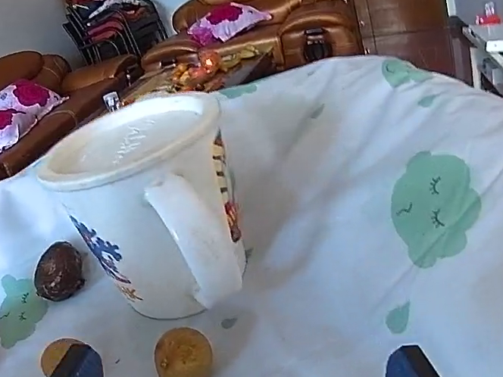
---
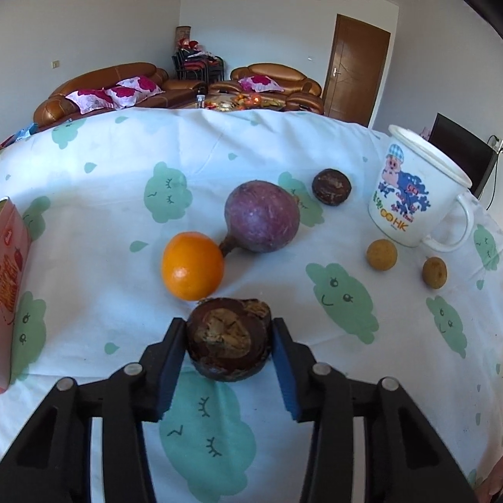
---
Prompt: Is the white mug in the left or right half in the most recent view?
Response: right

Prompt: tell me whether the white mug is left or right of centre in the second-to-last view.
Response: left

